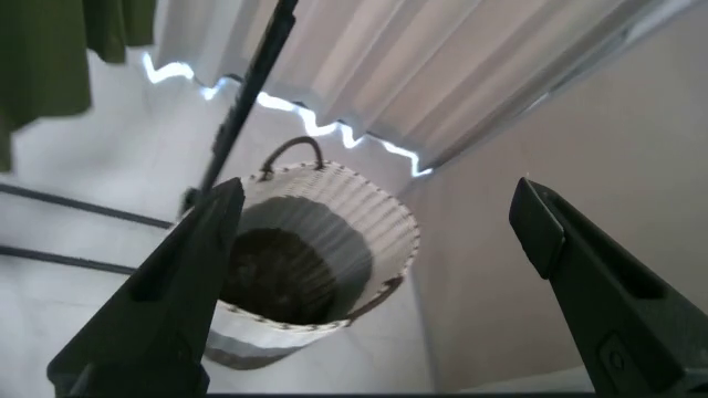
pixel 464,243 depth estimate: 1.22 m
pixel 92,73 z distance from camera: 1.07 m
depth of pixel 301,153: 1.39 m
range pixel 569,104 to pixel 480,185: 0.37 m
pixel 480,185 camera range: 1.26 m
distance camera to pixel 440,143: 1.66 m
